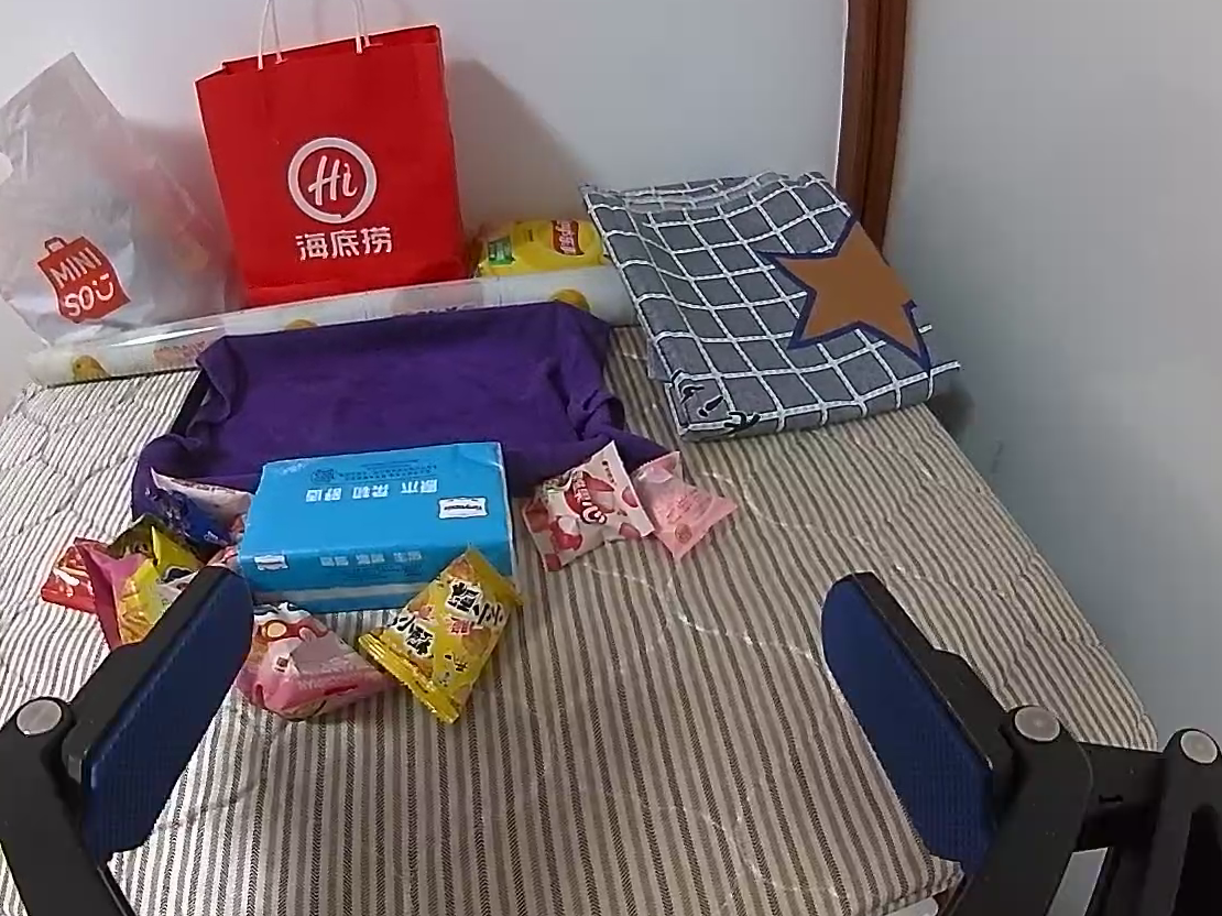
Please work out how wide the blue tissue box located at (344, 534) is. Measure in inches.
It's about 3.6 inches across.
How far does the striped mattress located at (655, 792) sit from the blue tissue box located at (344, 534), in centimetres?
It comes to 21.1 centimetres.
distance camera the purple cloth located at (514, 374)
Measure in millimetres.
558 millimetres.
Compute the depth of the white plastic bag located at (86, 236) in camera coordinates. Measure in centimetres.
It's about 53.5 centimetres away.
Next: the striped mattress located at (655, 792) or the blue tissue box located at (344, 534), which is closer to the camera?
That's the striped mattress.
